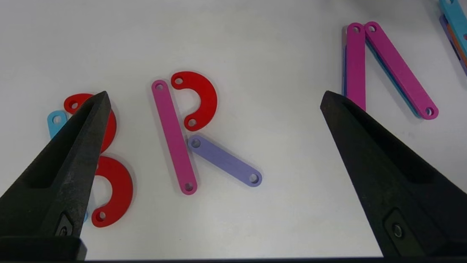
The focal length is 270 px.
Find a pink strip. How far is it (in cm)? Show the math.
Position in the image: (160, 89)
Edges: (158, 80), (191, 194)
Size in pixels = √((191 − 158)² + (194 − 80)²) = 119 px
True size ≈ 13.1 cm
Distance from the camera = focal length × true size / size in pixels = 270 × 13.1 / 119 = 29.7 cm
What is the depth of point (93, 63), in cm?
32.3
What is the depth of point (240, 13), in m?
0.34
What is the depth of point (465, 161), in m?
0.30
